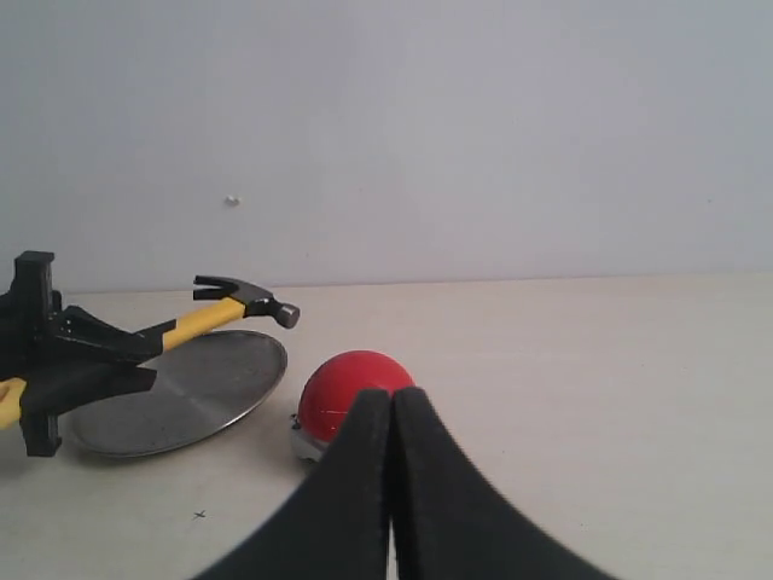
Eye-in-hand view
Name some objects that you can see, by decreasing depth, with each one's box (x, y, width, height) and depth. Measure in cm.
- gray round plate: [70, 331, 217, 126], 60.7 cm
- red ball: [297, 350, 117, 93], 42.5 cm

